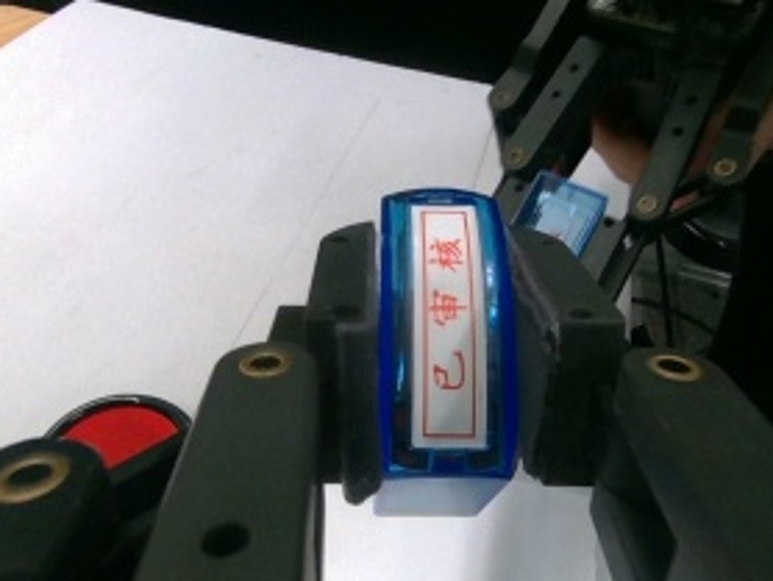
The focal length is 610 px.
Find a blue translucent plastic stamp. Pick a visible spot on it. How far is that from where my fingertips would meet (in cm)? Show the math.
Where the fingertips would meet: pixel (421, 307), depth: about 10.8 cm
Blue translucent plastic stamp: pixel (446, 296), depth: about 10.1 cm
Ahead = object depth - fingertip depth = 10.1 - 10.8 = -0.7 cm
Right of the fingertips: about 0.4 cm
Down from the fingertips: about -0.2 cm
Straight-line distance = sqrt(ahead^2 + right^2 + down^2) = sqrt((-0.7)^2 + 0.4^2 + (-0.2)^2) = 0.8 cm
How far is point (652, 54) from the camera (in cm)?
18.5
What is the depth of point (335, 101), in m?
0.47
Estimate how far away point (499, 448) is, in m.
0.10
